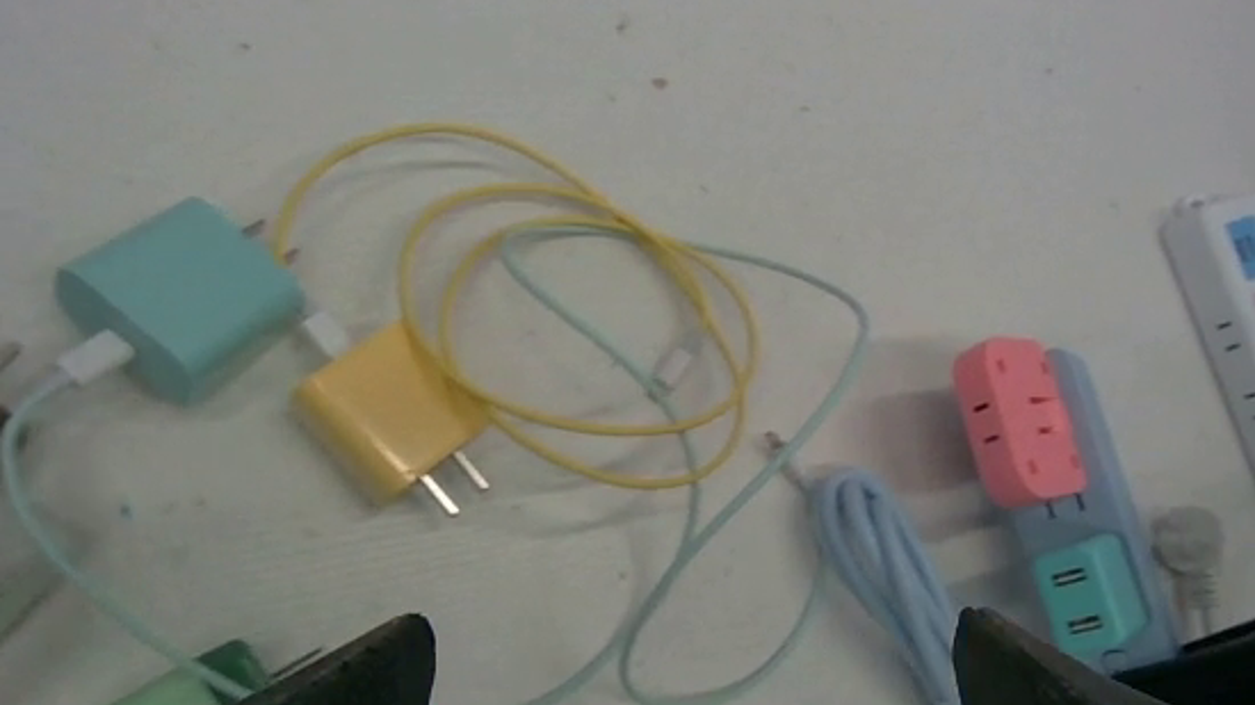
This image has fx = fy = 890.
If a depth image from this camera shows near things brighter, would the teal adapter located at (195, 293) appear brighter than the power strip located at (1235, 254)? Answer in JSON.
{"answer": "yes"}

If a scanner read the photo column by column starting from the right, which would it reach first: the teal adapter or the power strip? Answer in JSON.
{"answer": "the power strip"}

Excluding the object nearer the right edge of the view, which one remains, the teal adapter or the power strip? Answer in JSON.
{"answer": "the teal adapter"}

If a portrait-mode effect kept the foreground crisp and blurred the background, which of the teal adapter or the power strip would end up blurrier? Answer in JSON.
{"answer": "the power strip"}

